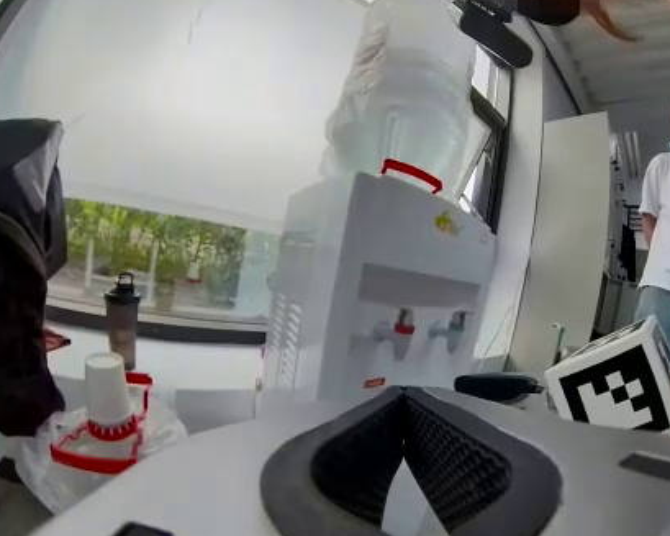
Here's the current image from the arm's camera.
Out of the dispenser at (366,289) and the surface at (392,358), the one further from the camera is the surface at (392,358).
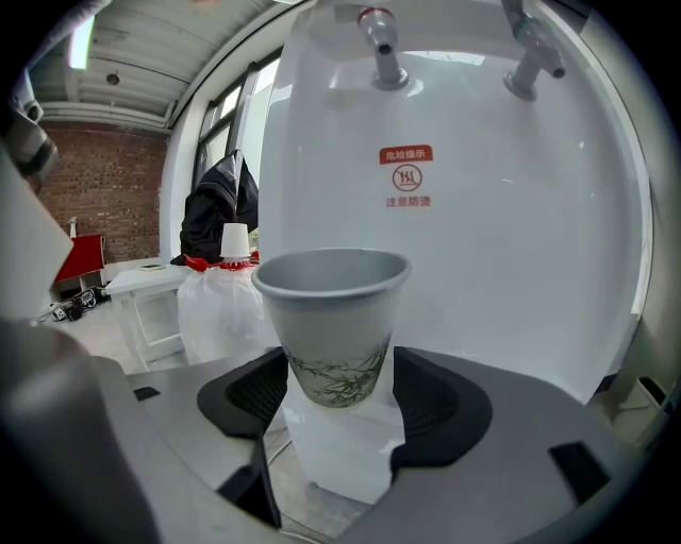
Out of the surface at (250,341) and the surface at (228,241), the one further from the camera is the surface at (228,241).
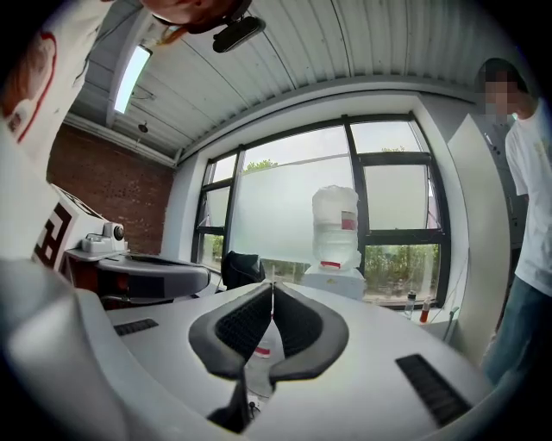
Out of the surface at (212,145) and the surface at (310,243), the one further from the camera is the surface at (212,145).
